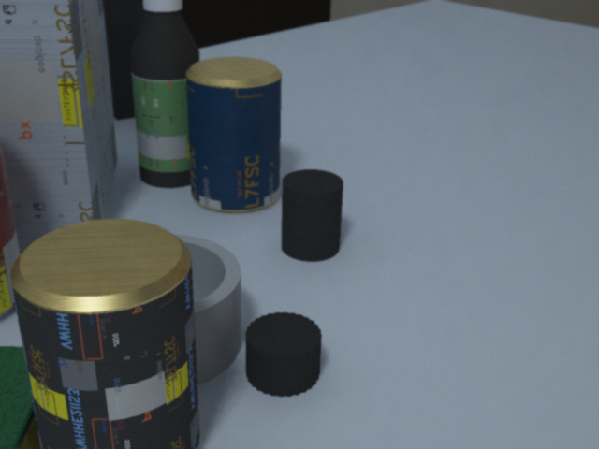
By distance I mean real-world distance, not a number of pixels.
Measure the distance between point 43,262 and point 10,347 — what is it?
0.105 metres

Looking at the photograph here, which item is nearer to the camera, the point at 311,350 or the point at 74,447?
the point at 74,447

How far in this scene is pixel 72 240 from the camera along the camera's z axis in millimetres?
319

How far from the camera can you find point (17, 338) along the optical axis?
1.433ft

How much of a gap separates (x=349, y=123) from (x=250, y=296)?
0.352 metres

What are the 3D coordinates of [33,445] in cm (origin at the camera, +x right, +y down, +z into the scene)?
(-12.5, 10.4, 34.6)

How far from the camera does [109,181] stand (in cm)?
61.3

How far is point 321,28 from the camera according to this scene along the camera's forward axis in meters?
1.191

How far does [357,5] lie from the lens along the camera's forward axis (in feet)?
12.233

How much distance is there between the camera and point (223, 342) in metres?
0.406

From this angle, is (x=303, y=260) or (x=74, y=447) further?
(x=303, y=260)

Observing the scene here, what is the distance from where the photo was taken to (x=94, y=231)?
32.7 cm

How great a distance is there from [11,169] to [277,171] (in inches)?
8.00

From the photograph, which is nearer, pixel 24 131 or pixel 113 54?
pixel 24 131

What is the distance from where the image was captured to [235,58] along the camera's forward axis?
0.593 meters

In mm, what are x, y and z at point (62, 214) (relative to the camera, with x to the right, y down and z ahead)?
(-167, -7, 516)

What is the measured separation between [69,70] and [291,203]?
0.169 meters
